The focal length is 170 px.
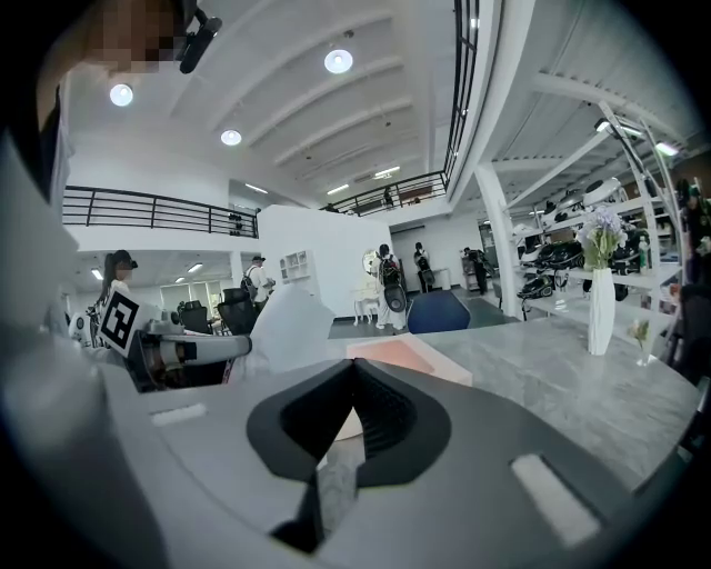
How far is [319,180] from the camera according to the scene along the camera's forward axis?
7.596 meters

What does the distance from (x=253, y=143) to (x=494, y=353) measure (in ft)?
25.834

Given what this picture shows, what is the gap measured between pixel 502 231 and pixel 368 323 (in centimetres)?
286.2

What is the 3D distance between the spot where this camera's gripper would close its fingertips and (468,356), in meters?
0.504

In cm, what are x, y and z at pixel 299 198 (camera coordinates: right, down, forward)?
(-262.1, -370.8, 711.1)

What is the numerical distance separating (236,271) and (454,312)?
17.045ft

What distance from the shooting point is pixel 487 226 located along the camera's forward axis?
461.4cm

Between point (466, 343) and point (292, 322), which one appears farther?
point (466, 343)

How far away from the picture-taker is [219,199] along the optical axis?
4.033 meters

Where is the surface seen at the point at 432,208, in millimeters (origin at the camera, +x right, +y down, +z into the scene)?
(2207, -2029, 4398)

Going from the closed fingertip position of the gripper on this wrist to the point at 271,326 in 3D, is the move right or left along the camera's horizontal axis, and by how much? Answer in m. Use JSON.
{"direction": "left", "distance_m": 0.108}

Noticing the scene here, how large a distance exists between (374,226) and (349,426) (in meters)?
3.733

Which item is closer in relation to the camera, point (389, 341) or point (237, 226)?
point (389, 341)

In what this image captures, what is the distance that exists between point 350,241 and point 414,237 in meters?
2.585

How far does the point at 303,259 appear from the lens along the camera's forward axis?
4.152 meters

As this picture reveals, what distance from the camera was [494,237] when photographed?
208.1 cm

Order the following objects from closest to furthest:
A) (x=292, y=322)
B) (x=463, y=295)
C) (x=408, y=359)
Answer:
1. (x=292, y=322)
2. (x=408, y=359)
3. (x=463, y=295)

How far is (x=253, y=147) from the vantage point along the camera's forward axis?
15.625ft

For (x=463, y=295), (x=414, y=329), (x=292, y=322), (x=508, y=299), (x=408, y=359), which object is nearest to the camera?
(x=292, y=322)

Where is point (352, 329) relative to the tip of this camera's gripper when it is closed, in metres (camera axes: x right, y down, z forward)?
(-0.060, 0.937, 3.074)

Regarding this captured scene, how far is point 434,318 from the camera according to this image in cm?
110.1

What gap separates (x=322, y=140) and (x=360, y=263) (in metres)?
5.188

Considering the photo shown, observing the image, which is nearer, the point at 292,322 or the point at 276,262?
the point at 292,322

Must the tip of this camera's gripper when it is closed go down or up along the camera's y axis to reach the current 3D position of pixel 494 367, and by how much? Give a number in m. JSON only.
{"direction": "down", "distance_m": 0.177}

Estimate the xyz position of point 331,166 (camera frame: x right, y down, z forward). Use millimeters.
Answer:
(-1105, -5065, 6698)

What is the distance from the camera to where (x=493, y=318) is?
2.175 metres

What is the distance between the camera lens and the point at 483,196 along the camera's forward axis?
208.4 cm
